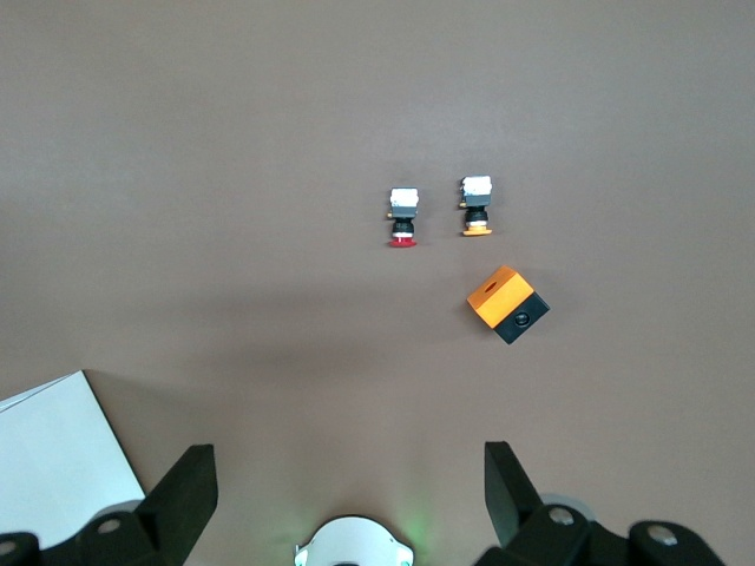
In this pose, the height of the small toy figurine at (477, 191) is 3.1 cm.
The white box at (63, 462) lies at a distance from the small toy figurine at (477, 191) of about 65.1 cm.
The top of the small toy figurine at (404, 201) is 3.0 cm above the tabletop.
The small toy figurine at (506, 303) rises 7.7 cm from the tabletop.
